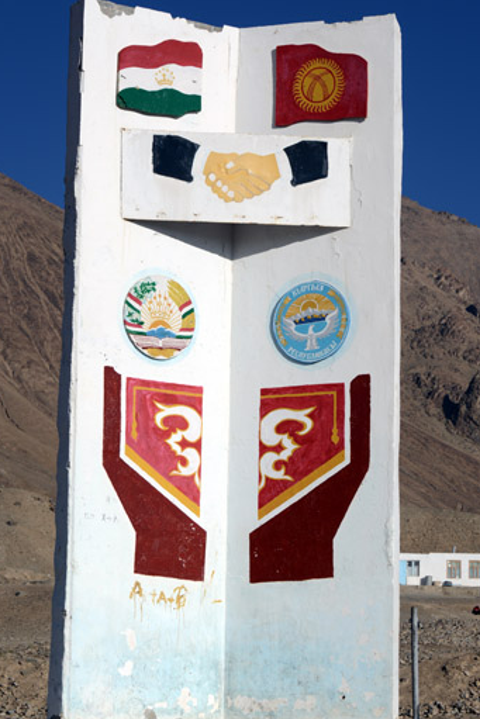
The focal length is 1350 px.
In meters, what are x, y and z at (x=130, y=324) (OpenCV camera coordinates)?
(-0.95, -0.30, 11.69)

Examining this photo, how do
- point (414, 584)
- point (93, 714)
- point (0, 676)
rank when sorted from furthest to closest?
point (414, 584)
point (0, 676)
point (93, 714)

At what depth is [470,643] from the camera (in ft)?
114

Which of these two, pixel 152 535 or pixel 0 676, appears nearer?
pixel 152 535

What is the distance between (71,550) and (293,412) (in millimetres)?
2348

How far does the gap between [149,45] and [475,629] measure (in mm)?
31645

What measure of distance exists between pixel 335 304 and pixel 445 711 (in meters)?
11.7

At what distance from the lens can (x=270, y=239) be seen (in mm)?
12215

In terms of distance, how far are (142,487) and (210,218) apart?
8.01 feet

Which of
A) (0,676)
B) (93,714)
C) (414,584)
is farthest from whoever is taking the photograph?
(414,584)

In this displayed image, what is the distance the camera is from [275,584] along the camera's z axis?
11765 mm

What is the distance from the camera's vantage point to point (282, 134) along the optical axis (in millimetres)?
12281

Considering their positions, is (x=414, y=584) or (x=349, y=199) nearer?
(x=349, y=199)

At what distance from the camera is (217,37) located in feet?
40.5

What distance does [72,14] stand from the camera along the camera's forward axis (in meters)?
12.0

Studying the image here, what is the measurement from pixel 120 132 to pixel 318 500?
3.65 m

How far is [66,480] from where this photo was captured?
438 inches

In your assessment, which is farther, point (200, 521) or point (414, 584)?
point (414, 584)

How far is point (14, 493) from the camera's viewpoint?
61.4 m

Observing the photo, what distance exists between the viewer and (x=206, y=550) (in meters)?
11.8

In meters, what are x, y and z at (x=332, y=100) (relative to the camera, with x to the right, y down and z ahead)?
(0.84, -2.33, 12.17)

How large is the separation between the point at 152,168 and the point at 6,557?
45503 millimetres

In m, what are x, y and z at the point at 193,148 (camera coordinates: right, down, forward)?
(-0.41, -1.88, 12.01)
